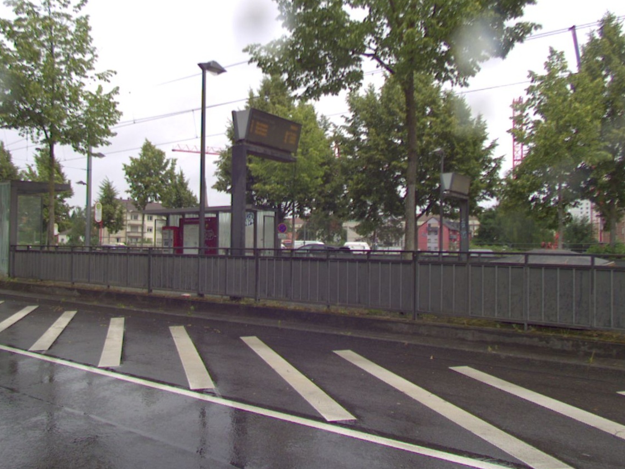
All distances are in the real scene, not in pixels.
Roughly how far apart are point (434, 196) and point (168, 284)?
22.6 metres

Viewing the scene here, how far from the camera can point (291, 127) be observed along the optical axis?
36.4 feet

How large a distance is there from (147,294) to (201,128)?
11.4ft

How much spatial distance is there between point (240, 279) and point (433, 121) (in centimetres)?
2196

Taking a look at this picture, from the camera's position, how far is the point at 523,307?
7.28 m

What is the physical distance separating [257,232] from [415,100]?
1751 centimetres

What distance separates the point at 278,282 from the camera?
9268mm

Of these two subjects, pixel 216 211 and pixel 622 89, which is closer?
pixel 216 211

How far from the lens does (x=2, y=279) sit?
14.4 m

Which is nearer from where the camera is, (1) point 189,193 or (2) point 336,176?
(2) point 336,176

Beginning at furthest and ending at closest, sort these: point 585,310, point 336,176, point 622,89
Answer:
point 336,176 > point 622,89 > point 585,310

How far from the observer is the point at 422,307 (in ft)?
26.1

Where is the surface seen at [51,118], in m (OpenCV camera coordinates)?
(-6.25, -2.70, 12.55)

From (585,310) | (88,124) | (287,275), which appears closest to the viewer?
(585,310)

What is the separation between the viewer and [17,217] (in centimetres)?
1467

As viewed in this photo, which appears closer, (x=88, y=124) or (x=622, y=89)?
(x=88, y=124)

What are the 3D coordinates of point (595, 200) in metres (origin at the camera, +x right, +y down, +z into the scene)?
(13.45, -1.61, 28.76)

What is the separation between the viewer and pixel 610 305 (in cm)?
675

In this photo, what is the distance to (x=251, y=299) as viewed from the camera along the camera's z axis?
9.48 metres

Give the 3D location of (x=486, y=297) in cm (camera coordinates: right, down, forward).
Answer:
(219, 79, 748)

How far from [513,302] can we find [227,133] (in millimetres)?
32140

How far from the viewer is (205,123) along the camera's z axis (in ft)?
34.9

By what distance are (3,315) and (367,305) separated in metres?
7.28
